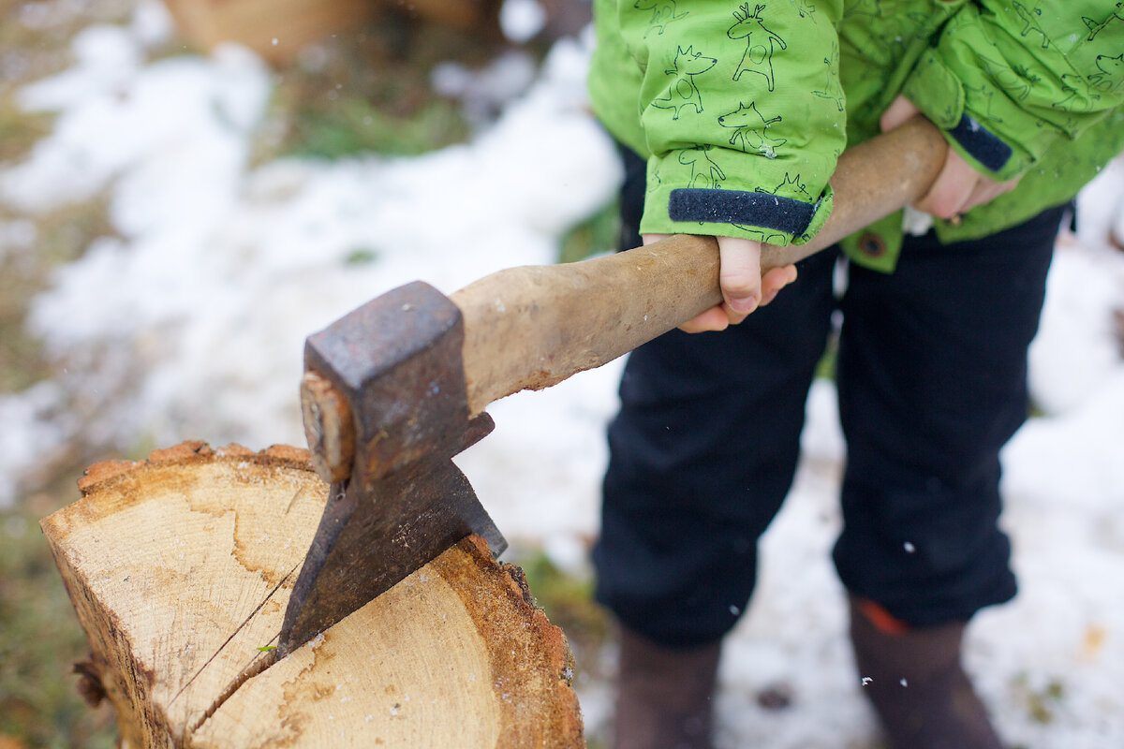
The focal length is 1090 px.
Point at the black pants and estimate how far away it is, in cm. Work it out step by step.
Pixel: (890, 427)
Edges: (597, 572), (1039, 313)
Span in the image = √((1039 - 597)² + (572 - 313)²) = 512 px
Actual span ≈ 35.8 cm
Depth = focal length × actual span / span in the image = 1090 × 35.8 / 512 = 76.2 cm
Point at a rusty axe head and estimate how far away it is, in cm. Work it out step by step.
Pixel: (384, 455)
Edges: (354, 609), (418, 283)
Span in the image = √((418 - 354)² + (609 - 283)²) = 332 px
Actual span ≈ 14.5 cm
Depth = focal length × actual span / span in the image = 1090 × 14.5 / 332 = 47.6 cm
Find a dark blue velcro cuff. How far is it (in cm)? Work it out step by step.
Pixel: (741, 209)
Edges: (668, 201), (811, 215)
Span in the image = √((811 - 668)² + (215 - 201)²) = 144 px
Actual span ≈ 7.4 cm
Depth = focal length × actual span / span in the image = 1090 × 7.4 / 144 = 56.0 cm
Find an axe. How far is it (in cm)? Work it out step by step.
Pixel: (500, 352)
Edges: (280, 635), (918, 118)
Span in the image = √((918 - 280)² + (635 - 118)²) = 821 px
Actual span ≈ 37.9 cm
Depth = focal length × actual span / span in the image = 1090 × 37.9 / 821 = 50.3 cm
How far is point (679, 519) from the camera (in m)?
0.78
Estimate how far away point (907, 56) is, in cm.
63.5
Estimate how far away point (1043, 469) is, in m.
1.05
